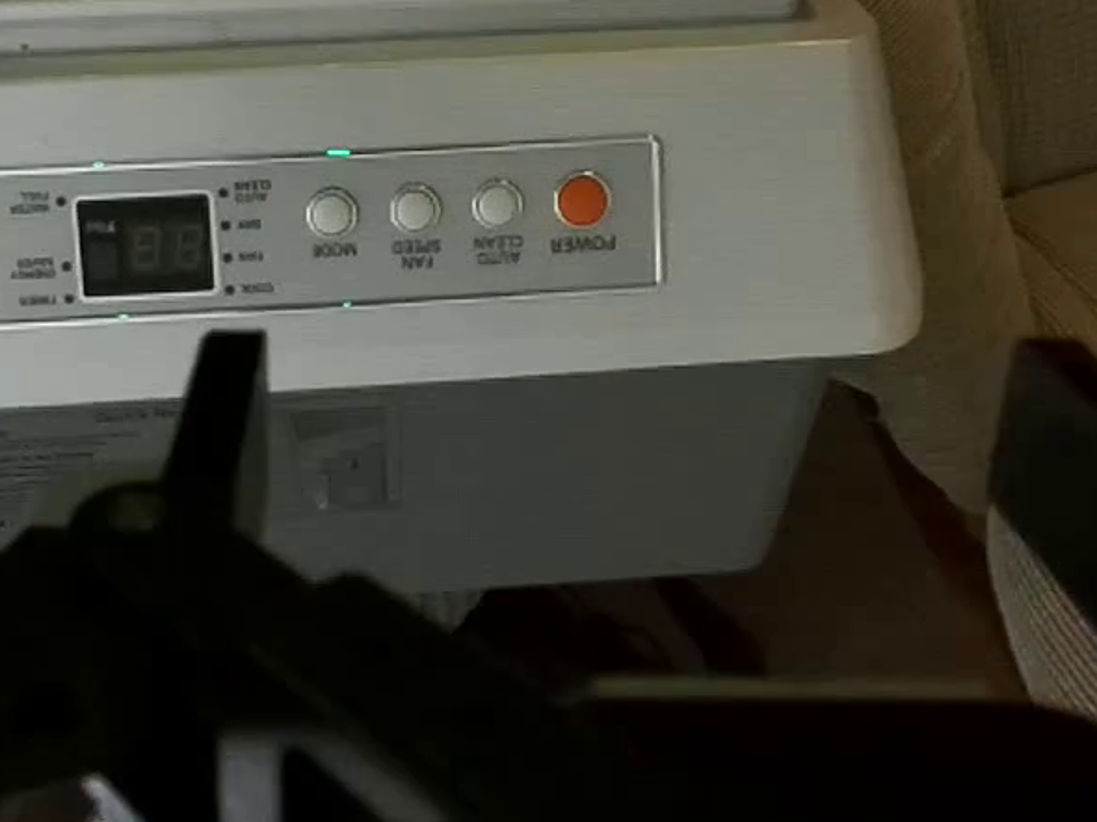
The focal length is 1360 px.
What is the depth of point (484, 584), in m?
0.517
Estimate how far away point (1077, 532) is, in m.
0.144
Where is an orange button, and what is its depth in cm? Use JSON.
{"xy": [579, 194], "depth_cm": 42.1}
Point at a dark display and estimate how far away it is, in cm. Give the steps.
Location: (142, 237)
Opposite edges: (80, 250), (210, 241)
Span in the image = sqrt((210 - 80)^2 + (250 - 241)^2) = 130 px
Actual span: about 3.9 cm
Depth = focal length * actual span / span in the image = 1360 * 3.9 / 130 = 40.8 cm
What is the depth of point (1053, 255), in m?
0.818
